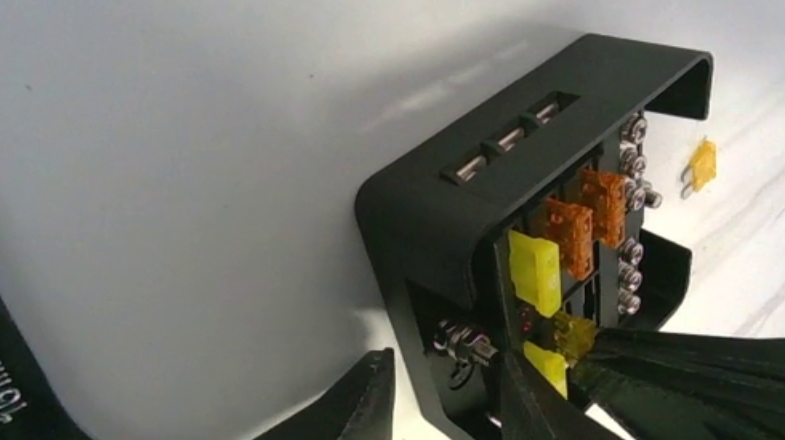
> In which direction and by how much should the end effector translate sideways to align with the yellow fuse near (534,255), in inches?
right: 1 in
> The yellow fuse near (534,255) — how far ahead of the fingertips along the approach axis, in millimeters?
6 mm
